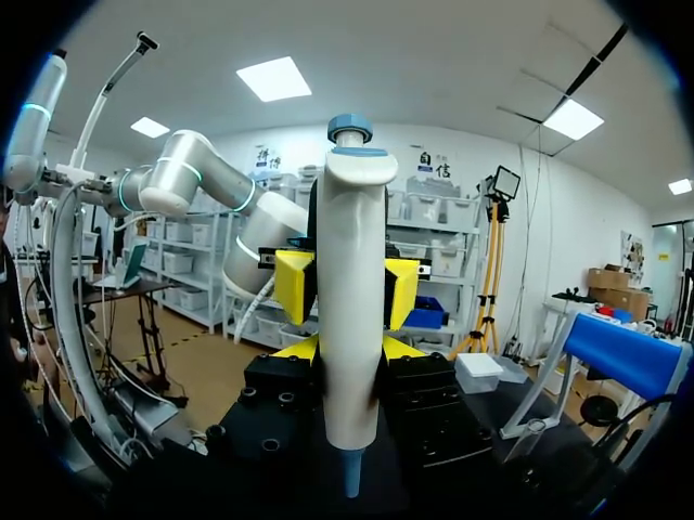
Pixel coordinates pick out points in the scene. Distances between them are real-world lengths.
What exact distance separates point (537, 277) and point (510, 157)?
1469 millimetres

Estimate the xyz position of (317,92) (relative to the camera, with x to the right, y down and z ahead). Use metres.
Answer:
(-0.350, -1.638, 1.896)

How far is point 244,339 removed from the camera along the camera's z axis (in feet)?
7.06

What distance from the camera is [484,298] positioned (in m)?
1.51

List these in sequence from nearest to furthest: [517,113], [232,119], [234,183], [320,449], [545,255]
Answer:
[320,449] → [234,183] → [517,113] → [545,255] → [232,119]

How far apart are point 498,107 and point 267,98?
2.38 metres

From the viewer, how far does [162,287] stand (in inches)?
40.16

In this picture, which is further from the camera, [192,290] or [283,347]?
[192,290]

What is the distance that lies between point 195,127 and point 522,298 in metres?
4.84

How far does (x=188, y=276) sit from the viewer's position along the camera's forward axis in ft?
7.62

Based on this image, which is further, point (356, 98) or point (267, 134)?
point (267, 134)

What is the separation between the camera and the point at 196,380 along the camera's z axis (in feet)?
4.05

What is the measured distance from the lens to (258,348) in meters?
2.03

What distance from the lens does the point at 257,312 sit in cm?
213.0

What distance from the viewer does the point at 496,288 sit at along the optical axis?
5.738 ft

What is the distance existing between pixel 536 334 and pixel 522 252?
1.06 m

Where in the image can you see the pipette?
(352,272)

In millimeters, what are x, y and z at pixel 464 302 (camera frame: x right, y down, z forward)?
(1141, 499, 2074)
